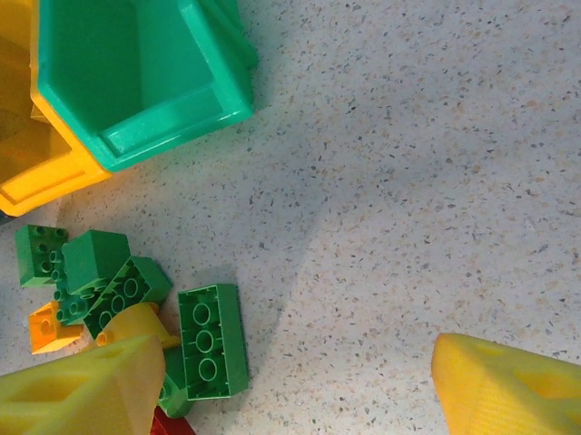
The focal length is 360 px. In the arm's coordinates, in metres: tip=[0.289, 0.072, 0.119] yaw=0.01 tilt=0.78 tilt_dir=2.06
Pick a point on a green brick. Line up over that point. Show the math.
Green brick: at (211, 321)
Going straight down, the gripper lands at: (382, 324)
Error right in the picture: about -0.097 m
Error up in the picture: about 0.001 m
Picture right, in the arm's axes = (cos(yaw), sin(yaw)) = (cos(0.01), sin(0.01)) = (1.000, 0.010)
Picture up, in the arm's axes = (-sin(yaw), cos(yaw)) = (-0.010, 1.000)
Move = error right * picture right + error up * picture up = -0.097 * (1.000, 0.010) + 0.001 * (-0.010, 1.000) = (-0.097, 0.000) m
New position = tip + move = (0.289, 0.072) + (-0.097, 0.000) = (0.192, 0.072) m
Distance to move = sqrt((-0.097)^2 + 0.000^2) = 0.097 m
Lined up to begin with (within 0.02 m)? 0.097 >= 0.02, so no
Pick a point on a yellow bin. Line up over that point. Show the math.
Yellow bin: at (45, 167)
Going straight down, the gripper lands at: (382, 324)
Error right in the picture: about -0.233 m
Error up in the picture: about 0.112 m
Picture right, in the arm's axes = (cos(yaw), sin(yaw)) = (cos(0.01), sin(0.01)) = (1.000, 0.010)
Picture up, in the arm's axes = (-sin(yaw), cos(yaw)) = (-0.010, 1.000)
Move = error right * picture right + error up * picture up = -0.233 * (1.000, 0.010) + 0.112 * (-0.010, 1.000) = (-0.234, 0.110) m
New position = tip + move = (0.289, 0.072) + (-0.234, 0.110) = (0.055, 0.182) m
Distance to move = sqrt((-0.234)^2 + 0.110^2) = 0.259 m
Lined up to begin with (within 0.02 m)? 0.259 >= 0.02, so no
